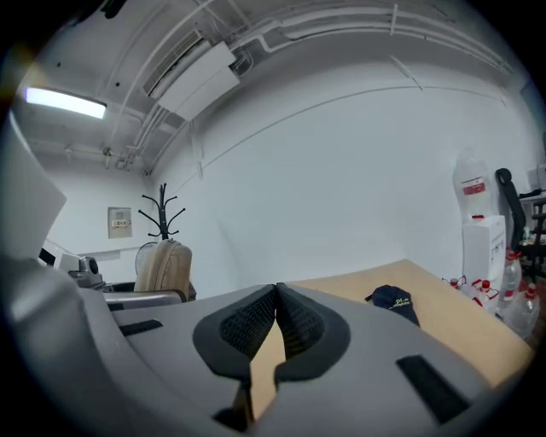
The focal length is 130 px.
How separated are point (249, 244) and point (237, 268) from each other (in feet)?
1.08

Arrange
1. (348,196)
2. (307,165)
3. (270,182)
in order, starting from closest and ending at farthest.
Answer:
1. (348,196)
2. (307,165)
3. (270,182)

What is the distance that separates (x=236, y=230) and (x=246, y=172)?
1.970 ft

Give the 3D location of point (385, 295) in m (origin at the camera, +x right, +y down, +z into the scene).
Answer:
(0.456, 0.309, 0.385)

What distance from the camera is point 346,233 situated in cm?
89.8

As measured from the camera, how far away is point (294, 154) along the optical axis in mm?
1070

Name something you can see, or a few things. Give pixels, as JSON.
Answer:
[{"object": "navy cap", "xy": [393, 301]}]

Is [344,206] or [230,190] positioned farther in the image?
[230,190]

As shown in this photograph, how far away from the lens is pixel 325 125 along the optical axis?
0.95 m

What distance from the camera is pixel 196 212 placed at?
1639 millimetres

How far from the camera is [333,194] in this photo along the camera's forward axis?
3.086ft

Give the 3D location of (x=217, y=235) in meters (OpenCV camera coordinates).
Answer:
(-0.641, 0.183, 1.453)

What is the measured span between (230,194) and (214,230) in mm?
489

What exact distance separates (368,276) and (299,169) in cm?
95.9

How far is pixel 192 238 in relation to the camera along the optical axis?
169.8cm

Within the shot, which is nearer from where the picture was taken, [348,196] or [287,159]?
[348,196]

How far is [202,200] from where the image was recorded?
5.181 ft

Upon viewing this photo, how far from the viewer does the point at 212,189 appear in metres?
1.49
